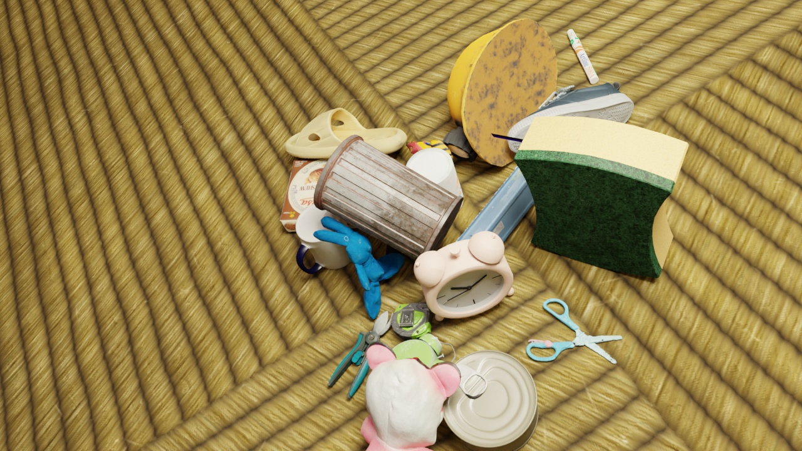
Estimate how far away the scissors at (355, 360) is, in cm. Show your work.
Edge pixels: (379, 315), (331, 387)
Actual size parallel to the image plane ≈ 13.5 cm
Apparent size = √((379 - 331)² + (387 - 315)²) = 87 px
Focal length ≈ 570 px
Distance = focal length × actual size / apparent size = 570 × 13.5 / 87 = 88.4 cm
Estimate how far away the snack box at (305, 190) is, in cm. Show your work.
Edge pixels: (311, 159), (287, 232)
Actual size parallel to the image plane ≈ 14.3 cm
Apparent size = √((311 - 287)² + (232 - 159)²) = 77 px
Distance = focal length × actual size / apparent size = 570 × 14.3 / 77 = 105.9 cm
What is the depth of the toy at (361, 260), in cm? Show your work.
Edge pixels: (313, 234), (393, 275)
Actual size parallel to the image plane ≈ 14.4 cm
Apparent size = √((393 - 313)² + (275 - 234)²) = 90 px
Distance = focal length × actual size / apparent size = 570 × 14.4 / 90 = 91.2 cm
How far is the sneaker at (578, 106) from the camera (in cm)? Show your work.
Edge pixels: (506, 135), (632, 101)
Actual size parallel to the image plane ≈ 22.6 cm
Apparent size = √((632 - 506)² + (135 - 101)²) = 131 px
Distance = focal length × actual size / apparent size = 570 × 22.6 / 131 = 98.3 cm
